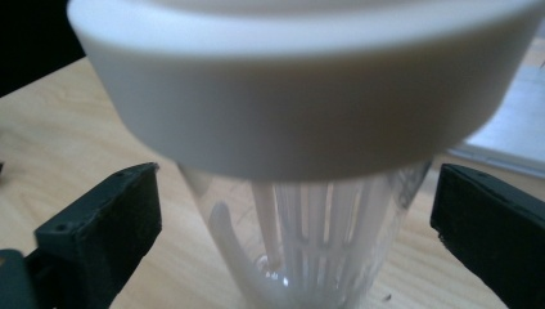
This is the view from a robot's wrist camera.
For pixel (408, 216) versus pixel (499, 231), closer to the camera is pixel (499, 231).
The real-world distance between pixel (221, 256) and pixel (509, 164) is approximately 0.248 meters.
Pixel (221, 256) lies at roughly 0.210 meters from the camera.
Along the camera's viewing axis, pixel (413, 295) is 0.178 meters out.
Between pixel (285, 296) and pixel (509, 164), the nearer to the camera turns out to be pixel (285, 296).
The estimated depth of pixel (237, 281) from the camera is 0.195 meters.
